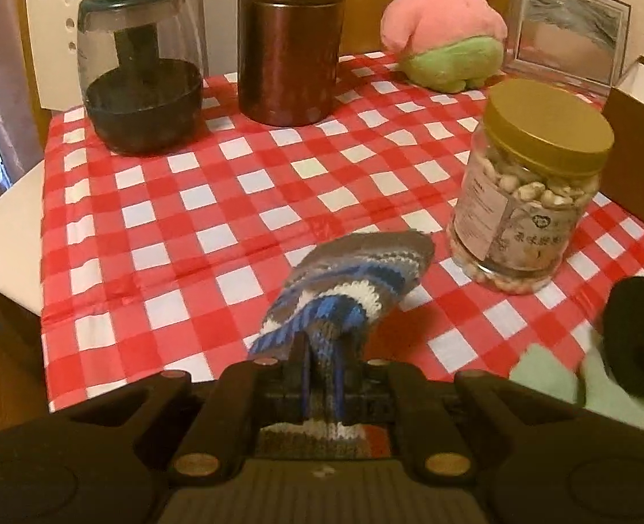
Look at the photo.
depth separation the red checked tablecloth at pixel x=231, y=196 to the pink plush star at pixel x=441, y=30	85 millimetres
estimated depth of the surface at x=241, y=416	77 millimetres
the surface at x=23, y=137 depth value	1144 millimetres
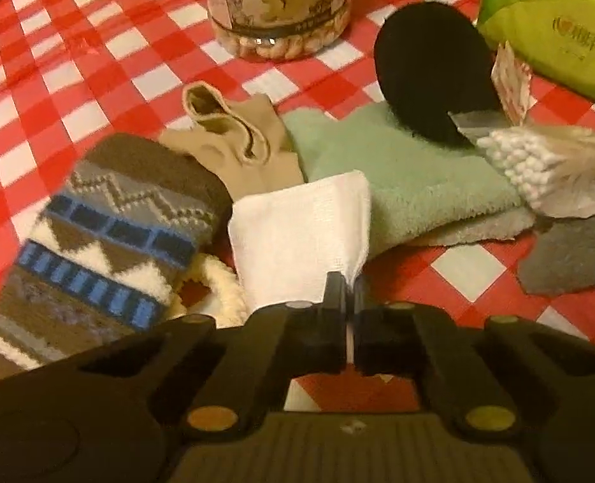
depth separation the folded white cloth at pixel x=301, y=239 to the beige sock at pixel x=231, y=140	55 millimetres
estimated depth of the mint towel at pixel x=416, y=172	200 millimetres
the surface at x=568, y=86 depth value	263 millimetres
